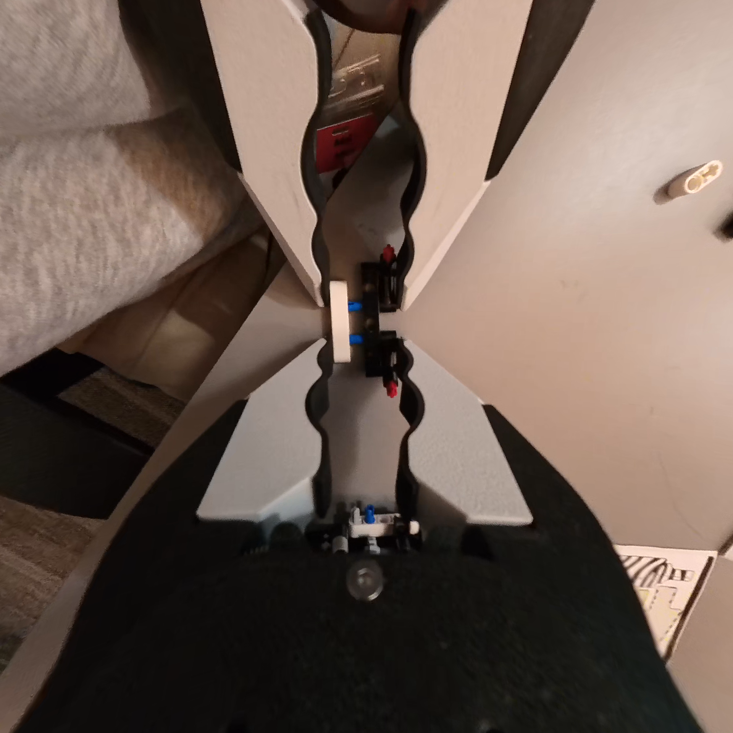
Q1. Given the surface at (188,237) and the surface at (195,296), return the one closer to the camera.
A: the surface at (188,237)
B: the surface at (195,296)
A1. A

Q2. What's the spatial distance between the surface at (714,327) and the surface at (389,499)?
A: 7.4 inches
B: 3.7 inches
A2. A

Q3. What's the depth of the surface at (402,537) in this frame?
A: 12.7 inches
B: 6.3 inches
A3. B

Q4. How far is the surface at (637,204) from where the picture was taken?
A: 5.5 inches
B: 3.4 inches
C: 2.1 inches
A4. A

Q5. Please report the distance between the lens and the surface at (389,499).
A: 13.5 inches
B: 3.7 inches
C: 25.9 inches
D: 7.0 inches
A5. D

